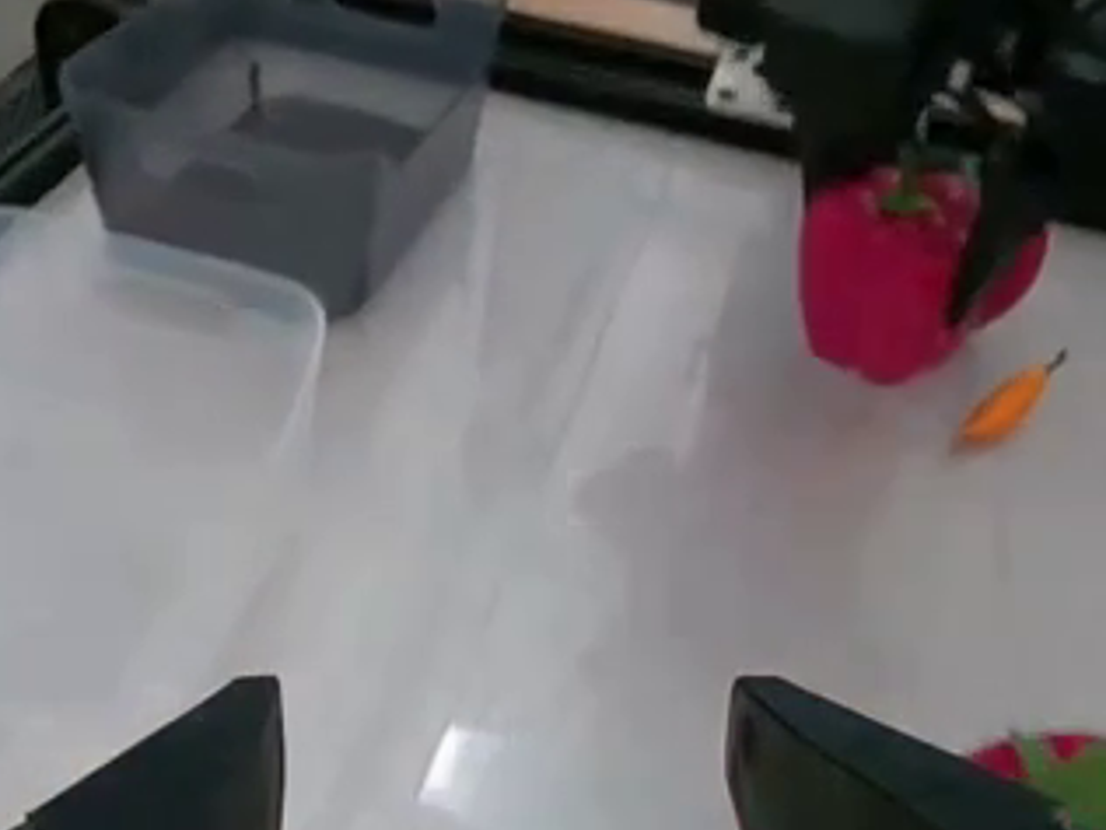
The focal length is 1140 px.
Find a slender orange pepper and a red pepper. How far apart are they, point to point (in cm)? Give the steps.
Slender orange pepper: pixel (1002, 415), depth ~ 44.9 cm
Red pepper: pixel (883, 222), depth ~ 41.7 cm
Gap across the image ~ 9.1 cm
Depth gap = 44.9 - 41.7 = 3.2 cm
Total distance = sqrt(gap across the image**2 + depth gap**2) = sqrt(9.1**2 + 3.2**2) = 9.6 cm
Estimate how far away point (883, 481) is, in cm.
43.2
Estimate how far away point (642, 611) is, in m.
0.381
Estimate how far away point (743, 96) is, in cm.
59.7
